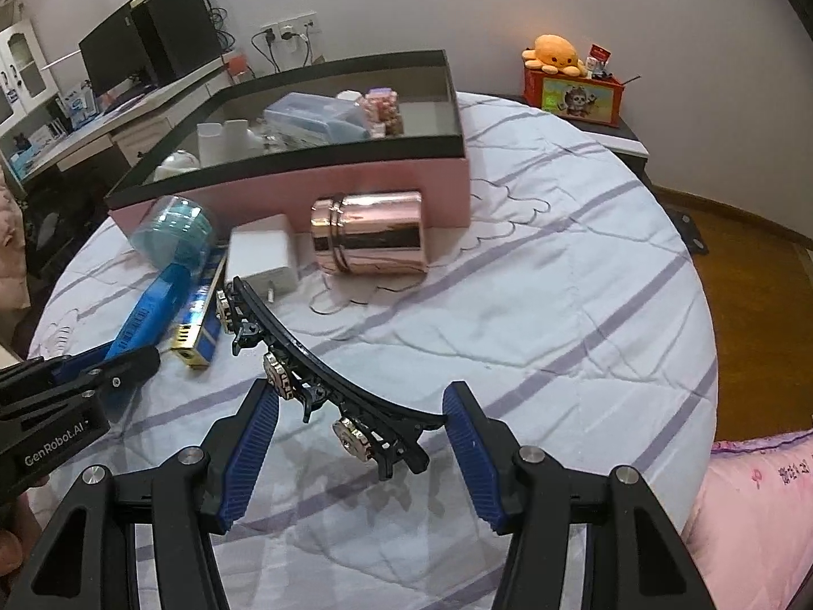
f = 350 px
The white charger at pixel (262, 247) is how far from the rose-gold cylinder at pixel (372, 232)?
Options: 34 mm | 69 mm
Answer: 69 mm
What's the rose-gold cylinder at pixel (372, 232)'s width?
Options: 23 mm | 35 mm | 15 mm | 54 mm
Answer: 54 mm
which is nearer, the white charger or the rose-gold cylinder at pixel (372, 232)
Options: the rose-gold cylinder | the white charger
Answer: the rose-gold cylinder
